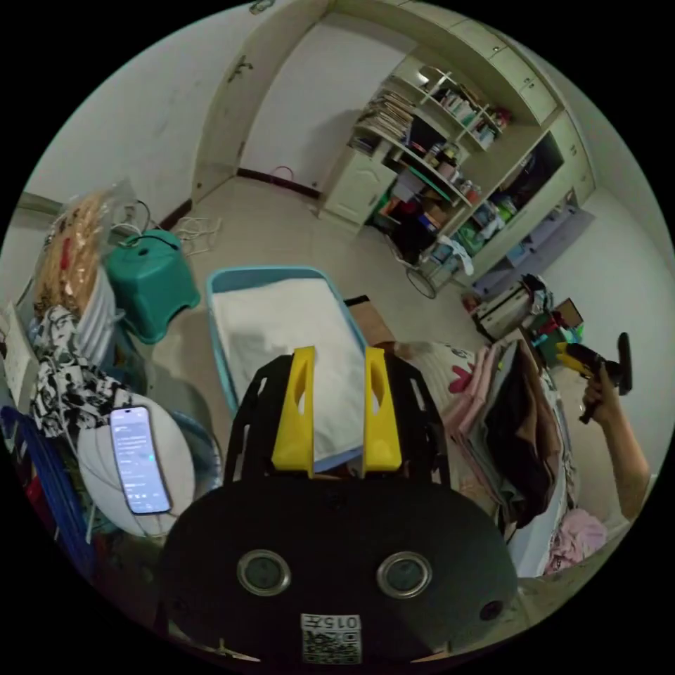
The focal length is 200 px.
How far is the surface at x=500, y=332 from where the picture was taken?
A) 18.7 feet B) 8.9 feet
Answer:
B) 8.9 feet
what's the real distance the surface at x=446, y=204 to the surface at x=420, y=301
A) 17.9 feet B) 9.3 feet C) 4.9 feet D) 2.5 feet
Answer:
C) 4.9 feet
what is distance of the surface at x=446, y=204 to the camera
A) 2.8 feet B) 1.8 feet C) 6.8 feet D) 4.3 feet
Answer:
C) 6.8 feet
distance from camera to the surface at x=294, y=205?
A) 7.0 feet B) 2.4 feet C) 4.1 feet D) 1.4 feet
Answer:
A) 7.0 feet
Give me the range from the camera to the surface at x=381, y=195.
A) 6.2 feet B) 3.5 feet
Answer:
A) 6.2 feet
